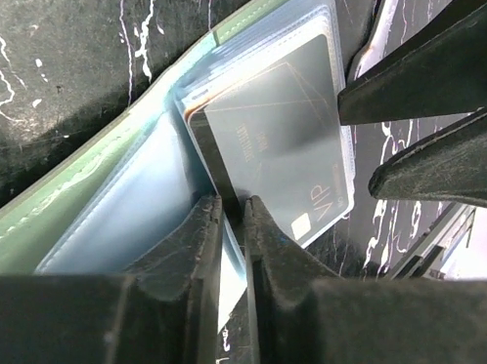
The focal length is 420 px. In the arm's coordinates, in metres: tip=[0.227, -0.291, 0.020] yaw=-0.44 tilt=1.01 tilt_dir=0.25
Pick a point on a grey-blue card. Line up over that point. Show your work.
Grey-blue card: at (281, 149)
Spot straight below the gripper: (211, 196)
Error right in the picture ≈ 0.016 m
Error up in the picture ≈ 0.018 m
Picture right, in the arm's axes = (cos(yaw), sin(yaw)) = (cos(-0.44), sin(-0.44)) = (0.905, -0.426)
Picture up, in the arm's axes = (-sin(yaw), cos(yaw)) = (0.426, 0.905)
Move = error right × picture right + error up × picture up = 0.016 × (0.905, -0.426) + 0.018 × (0.426, 0.905) = (0.022, 0.009) m
New position = tip + move = (0.227, -0.291) + (0.022, 0.009) = (0.249, -0.282) m
Length of the move = √(0.022² + 0.009²) = 0.024 m
Already lined up (within 0.02 m)? 0.024 ≥ 0.02, so no
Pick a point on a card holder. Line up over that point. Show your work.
Card holder: at (27, 222)
Spot straight below the gripper: (211, 196)
Error right in the picture ≈ -0.068 m
Error up in the picture ≈ 0.019 m, ignoring height (the point only appears below the landing spot because of the viewpoint)
Picture right, in the arm's axes = (cos(yaw), sin(yaw)) = (cos(-0.44), sin(-0.44)) = (0.905, -0.426)
Picture up, in the arm's axes = (-sin(yaw), cos(yaw)) = (0.426, 0.905)
Move = error right × picture right + error up × picture up = -0.068 × (0.905, -0.426) + 0.019 × (0.426, 0.905) = (-0.053, 0.046) m
New position = tip + move = (0.227, -0.291) + (-0.053, 0.046) = (0.174, -0.245) m
Length of the move = √((-0.053)² + 0.046²) = 0.070 m
Already lined up (within 0.02 m)? 0.070 ≥ 0.02, so no
